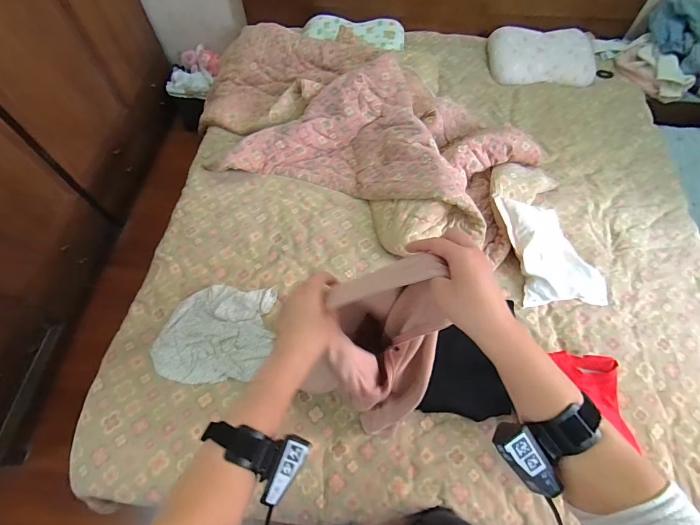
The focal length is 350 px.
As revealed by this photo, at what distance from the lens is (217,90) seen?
1446 mm

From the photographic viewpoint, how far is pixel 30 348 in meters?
1.271

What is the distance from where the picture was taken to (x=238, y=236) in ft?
3.827

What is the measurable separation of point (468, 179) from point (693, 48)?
1.012m

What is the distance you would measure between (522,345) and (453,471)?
63.0cm

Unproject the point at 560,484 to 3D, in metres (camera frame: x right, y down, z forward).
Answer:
(0.200, 0.211, 0.338)

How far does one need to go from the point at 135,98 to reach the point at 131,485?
1.514 m

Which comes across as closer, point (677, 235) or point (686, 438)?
point (686, 438)

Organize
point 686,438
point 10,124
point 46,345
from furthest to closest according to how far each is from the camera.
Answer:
point 46,345 > point 10,124 > point 686,438

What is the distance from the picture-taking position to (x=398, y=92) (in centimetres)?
125.8

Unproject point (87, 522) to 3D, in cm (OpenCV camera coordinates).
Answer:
(-94.5, 93.5, 128.0)

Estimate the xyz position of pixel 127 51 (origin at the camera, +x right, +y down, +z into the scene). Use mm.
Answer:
(-926, -882, 1480)

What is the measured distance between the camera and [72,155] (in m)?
1.332

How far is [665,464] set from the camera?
85.2 centimetres

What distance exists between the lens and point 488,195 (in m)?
1.183

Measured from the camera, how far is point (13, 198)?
116.9cm

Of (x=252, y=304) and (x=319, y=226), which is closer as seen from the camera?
(x=252, y=304)

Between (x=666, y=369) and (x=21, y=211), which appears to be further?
(x=21, y=211)

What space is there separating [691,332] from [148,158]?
2.178m

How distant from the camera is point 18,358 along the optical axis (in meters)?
1.231

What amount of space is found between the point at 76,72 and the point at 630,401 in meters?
2.040

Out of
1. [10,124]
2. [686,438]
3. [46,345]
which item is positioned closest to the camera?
[686,438]

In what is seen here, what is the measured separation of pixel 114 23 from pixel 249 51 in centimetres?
54.7
